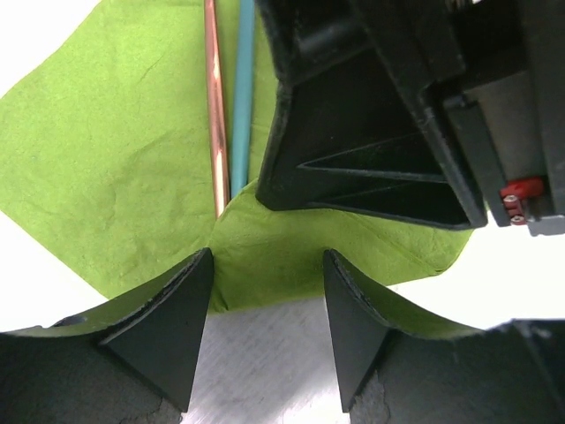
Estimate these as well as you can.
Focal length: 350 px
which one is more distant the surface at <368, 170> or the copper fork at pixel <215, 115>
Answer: I'd go with the copper fork at pixel <215, 115>.
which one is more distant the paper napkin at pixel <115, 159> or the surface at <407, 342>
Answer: I'd go with the paper napkin at pixel <115, 159>.
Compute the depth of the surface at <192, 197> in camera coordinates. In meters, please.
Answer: Maybe 0.156m.
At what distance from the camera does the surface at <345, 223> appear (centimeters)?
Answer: 15.8cm, roughly.
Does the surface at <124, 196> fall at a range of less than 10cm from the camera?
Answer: No.
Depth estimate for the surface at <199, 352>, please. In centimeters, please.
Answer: Roughly 15.0cm from the viewpoint.
